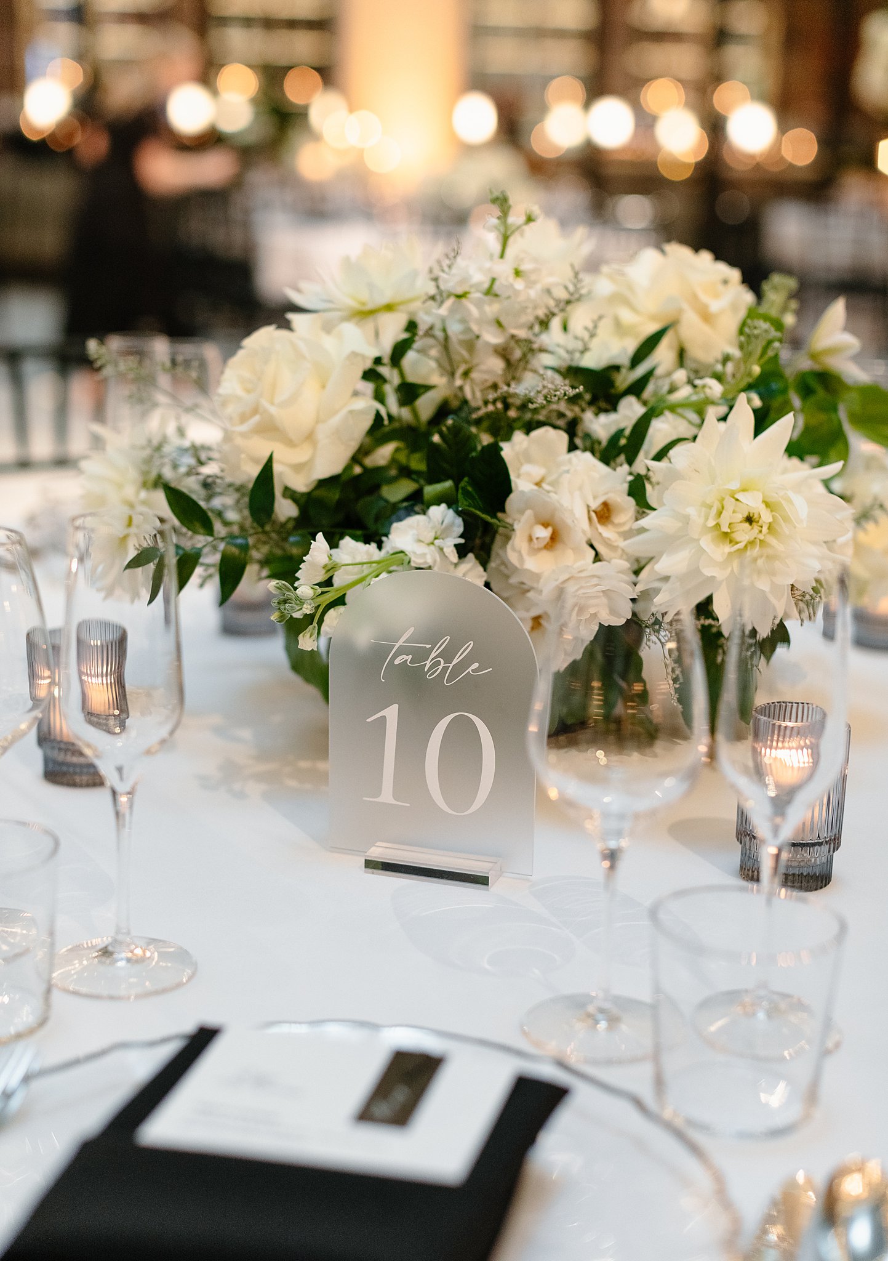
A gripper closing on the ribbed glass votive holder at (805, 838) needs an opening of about 61 millimeters.
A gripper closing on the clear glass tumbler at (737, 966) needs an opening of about 77 millimeters.
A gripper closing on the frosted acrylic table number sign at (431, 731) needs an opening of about 108 millimeters.
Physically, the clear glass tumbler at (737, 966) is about 110 millimeters in length.
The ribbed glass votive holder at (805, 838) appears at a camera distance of 1129 millimeters.
